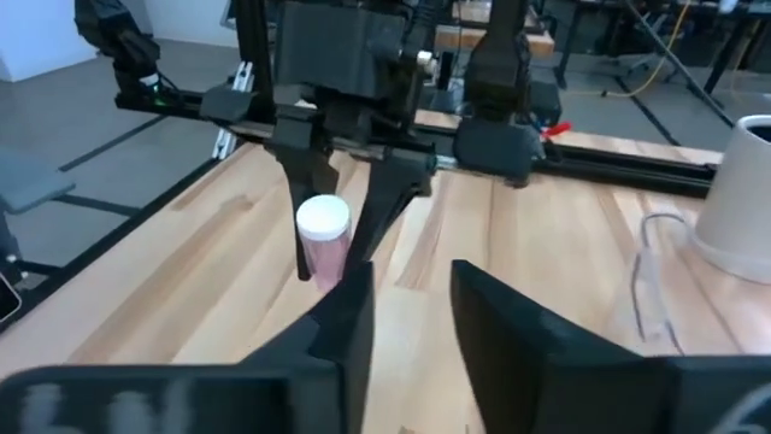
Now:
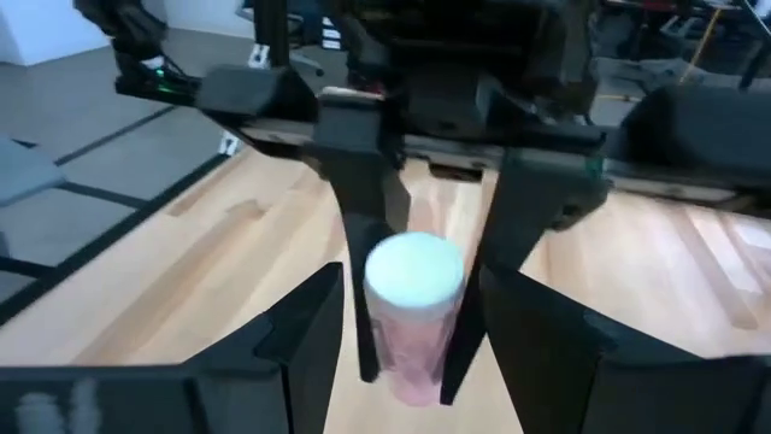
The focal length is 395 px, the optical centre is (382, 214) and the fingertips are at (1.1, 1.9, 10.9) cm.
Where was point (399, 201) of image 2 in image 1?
[325, 175]
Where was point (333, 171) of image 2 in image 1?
[283, 158]
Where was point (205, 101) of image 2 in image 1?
[203, 113]
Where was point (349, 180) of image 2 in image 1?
[294, 163]
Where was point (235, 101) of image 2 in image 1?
[224, 113]
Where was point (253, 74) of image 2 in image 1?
[237, 95]
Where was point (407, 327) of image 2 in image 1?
[323, 246]
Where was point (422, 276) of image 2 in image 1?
[328, 218]
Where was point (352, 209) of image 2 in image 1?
[293, 180]
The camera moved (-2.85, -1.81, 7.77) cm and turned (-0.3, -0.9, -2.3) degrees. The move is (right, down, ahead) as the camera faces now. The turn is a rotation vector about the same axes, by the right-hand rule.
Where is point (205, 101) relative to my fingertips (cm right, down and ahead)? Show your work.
In image 1: (203, 113)
Lens distortion: small
With the camera's turn undone = (203, 113) rotated by (0.3, 0.9, 2.3) degrees = (214, 105)
Shift in x = 214 − 205 = 9 px, too small to triangulate
Depth ≈ 13.1 cm
Right of the camera = (x − centre x) × depth / focal length = (205 − 382) × 13.1 / 395 = -5.9 cm
Down from the camera = (y − centre y) × depth / focal length = (101 − 214) × 13.1 / 395 = -3.7 cm
Offset = (right, down, depth) − fingertips = (-5.9, -3.7, 13.1) − (1.1, 1.9, 10.9) = (-7.0, -5.6, 2.2) cm
If I closed now, would that point be between the fingertips? no
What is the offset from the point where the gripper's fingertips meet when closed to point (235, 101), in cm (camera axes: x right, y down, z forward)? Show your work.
In image 1: (224, 113)
Lens distortion: small
With the camera's turn undone = (224, 113) rotated by (0.3, 0.9, 2.3) degrees = (235, 105)
Shift in y = 105 − 101 = 4 px, too small to triangulate
Depth ≈ 12.8 cm
Right of the camera = (x − centre x) × depth / focal length = (235 − 382) × 12.8 / 395 = -4.8 cm
Down from the camera = (y − centre y) × depth / focal length = (101 − 214) × 12.8 / 395 = -3.7 cm
Offset = (right, down, depth) − fingertips = (-4.8, -3.7, 12.8) − (1.1, 1.9, 10.9) = (-5.9, -5.6, 1.9) cm
If I closed now, would that point be between the fingertips? no
